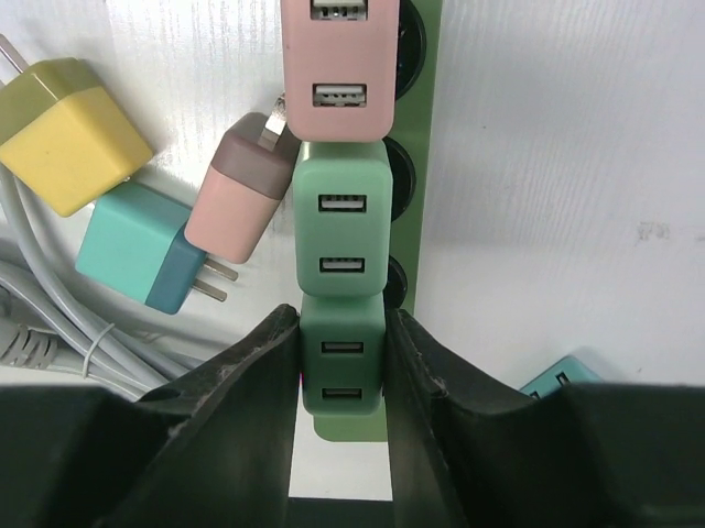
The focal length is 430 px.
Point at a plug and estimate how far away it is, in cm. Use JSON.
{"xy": [136, 252], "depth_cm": 17.3}
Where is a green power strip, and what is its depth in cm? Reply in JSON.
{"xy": [414, 105], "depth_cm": 14.7}
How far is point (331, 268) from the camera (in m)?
0.121
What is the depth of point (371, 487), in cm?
28.2
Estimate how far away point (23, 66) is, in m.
0.159
